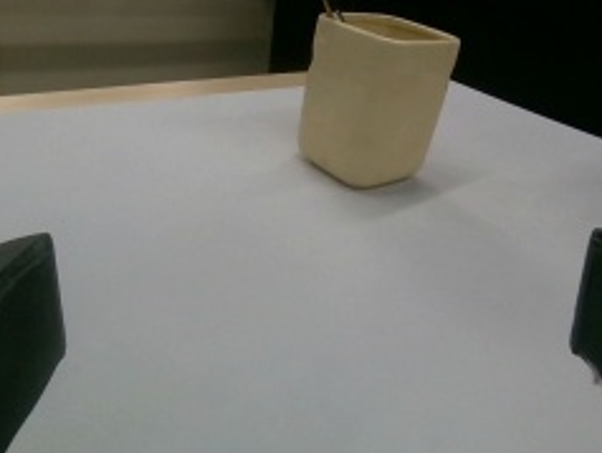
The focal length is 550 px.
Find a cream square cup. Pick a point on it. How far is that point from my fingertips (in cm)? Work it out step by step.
Where the fingertips would meet: pixel (310, 254), depth ≈ 11.4 cm
Cream square cup: pixel (383, 59), depth ≈ 35.5 cm
Forward = object depth − fingertip depth = 35.5 − 11.4 = 24.1 cm
Right of the fingertips ≈ 6.7 cm
Down from the fingertips ≈ -11.0 cm
Total distance = √(forward² + right² + down²) = √(24.1² + 6.7² + (-11.0)²) = 27.3 cm
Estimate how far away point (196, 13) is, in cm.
170.8
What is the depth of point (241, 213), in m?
0.35
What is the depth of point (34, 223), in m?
0.31
